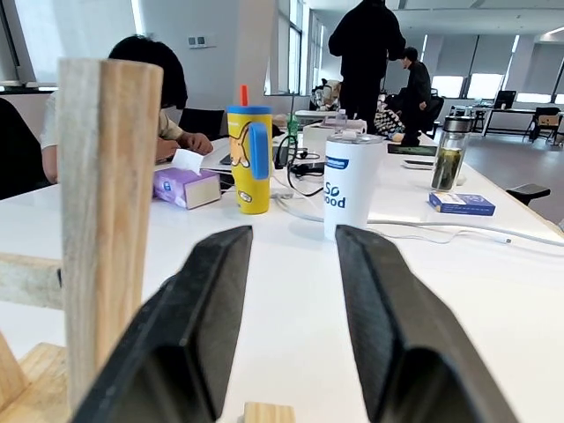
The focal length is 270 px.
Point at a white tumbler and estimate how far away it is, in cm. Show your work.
Position in the image: (353, 154)
Opposite edges: (324, 184), (374, 188)
Apparent span = √((374 - 324)² + (188 - 184)²) = 50 px
Physical span ≈ 7.4 cm
Distance from the camera = focal length × physical span / apparent span = 270 × 7.4 / 50 = 40.0 cm
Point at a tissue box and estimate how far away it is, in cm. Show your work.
Position in the image: (190, 189)
Opposite edges: (185, 207), (188, 170)
Apparent span = √((188 - 185)² + (207 - 170)²) = 37 px
Physical span ≈ 8.5 cm
Distance from the camera = focal length × physical span / apparent span = 270 × 8.5 / 37 = 62.0 cm
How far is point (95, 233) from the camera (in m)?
0.111
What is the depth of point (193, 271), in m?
0.066
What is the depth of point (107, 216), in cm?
11.0
